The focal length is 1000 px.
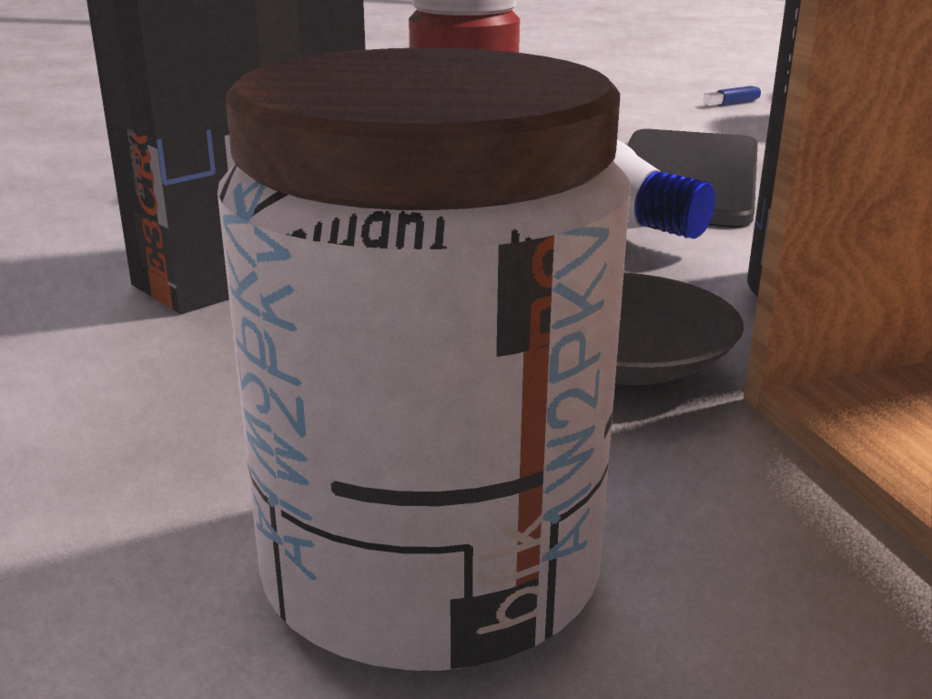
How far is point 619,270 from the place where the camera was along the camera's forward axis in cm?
19.8

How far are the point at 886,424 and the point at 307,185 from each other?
0.20 metres

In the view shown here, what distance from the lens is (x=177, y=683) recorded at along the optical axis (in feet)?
0.70

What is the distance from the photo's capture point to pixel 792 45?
1.139ft

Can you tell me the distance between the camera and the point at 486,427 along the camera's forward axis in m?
0.18

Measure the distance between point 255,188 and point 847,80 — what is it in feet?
0.59

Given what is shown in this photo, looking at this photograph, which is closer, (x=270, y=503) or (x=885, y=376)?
(x=270, y=503)

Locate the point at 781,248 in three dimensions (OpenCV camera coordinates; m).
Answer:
(0.094, -0.030, 0.296)

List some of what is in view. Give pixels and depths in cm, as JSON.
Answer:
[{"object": "plug", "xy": [732, 96], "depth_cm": 71.1}]

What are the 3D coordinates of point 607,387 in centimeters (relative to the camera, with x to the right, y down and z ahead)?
(2.9, 0.8, 20.6)

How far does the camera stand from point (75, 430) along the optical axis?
308 millimetres

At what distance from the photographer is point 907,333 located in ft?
1.07

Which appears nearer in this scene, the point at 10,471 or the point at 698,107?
the point at 10,471

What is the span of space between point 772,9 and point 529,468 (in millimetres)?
1126

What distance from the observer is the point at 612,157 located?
191 mm

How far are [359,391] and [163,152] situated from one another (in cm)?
21.3

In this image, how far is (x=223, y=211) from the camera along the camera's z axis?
0.623 feet

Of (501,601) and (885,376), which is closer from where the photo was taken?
(501,601)
